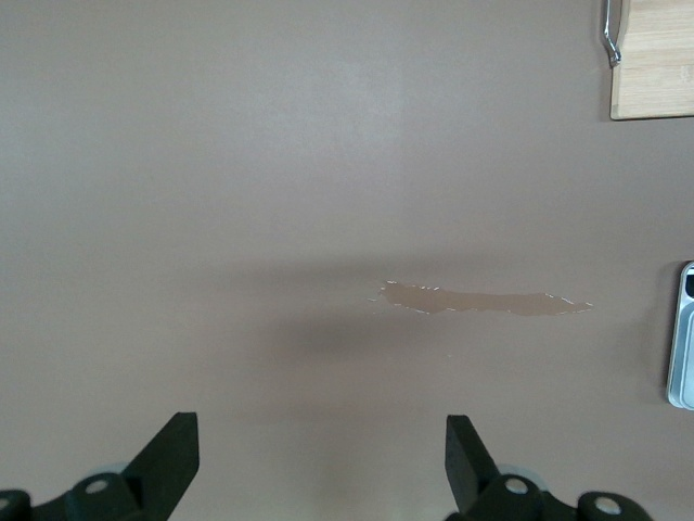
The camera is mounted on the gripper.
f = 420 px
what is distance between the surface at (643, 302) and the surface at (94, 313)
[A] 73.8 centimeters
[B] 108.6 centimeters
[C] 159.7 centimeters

A

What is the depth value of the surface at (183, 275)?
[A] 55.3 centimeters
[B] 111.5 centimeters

A

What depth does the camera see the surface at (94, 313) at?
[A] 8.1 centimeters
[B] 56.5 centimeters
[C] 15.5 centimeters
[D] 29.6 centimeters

B

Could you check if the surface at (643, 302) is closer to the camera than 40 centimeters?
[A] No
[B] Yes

A

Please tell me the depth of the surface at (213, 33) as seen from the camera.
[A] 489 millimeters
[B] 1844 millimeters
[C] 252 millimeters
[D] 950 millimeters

A

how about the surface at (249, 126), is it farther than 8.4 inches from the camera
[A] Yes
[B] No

A

